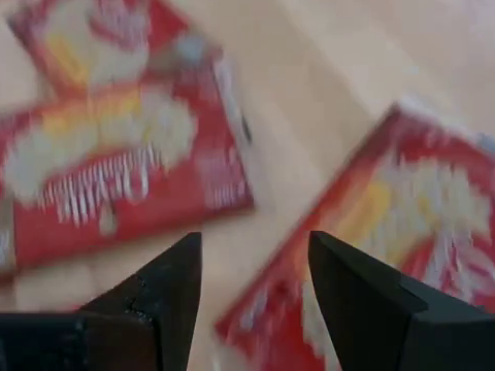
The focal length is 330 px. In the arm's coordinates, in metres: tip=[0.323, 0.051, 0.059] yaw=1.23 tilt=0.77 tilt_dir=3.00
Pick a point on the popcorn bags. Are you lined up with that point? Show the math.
Popcorn bags: at (113, 169)
Where the gripper would land if lowered straight down: (266, 271)
Offset right in the picture ≈ -0.083 m
Offset up in the picture ≈ 0.057 m
Picture right, in the arm's axes = (cos(yaw), sin(yaw)) = (cos(1.23), sin(1.23)) = (0.334, 0.942)
Picture up, in the arm's axes = (-sin(yaw), cos(yaw)) = (-0.942, 0.334)
Move = offset right * picture right + offset up * picture up = -0.083 * (0.334, 0.942) + 0.057 * (-0.942, 0.334) = (-0.081, -0.059) m
New position = tip + move = (0.323, 0.051) + (-0.081, -0.059) = (0.242, -0.008) m
Length of the move = sqrt((-0.081)^2 + (-0.059)^2) = 0.100 m
Lined up (within 0.02 m)? 0.100 >= 0.02, so no
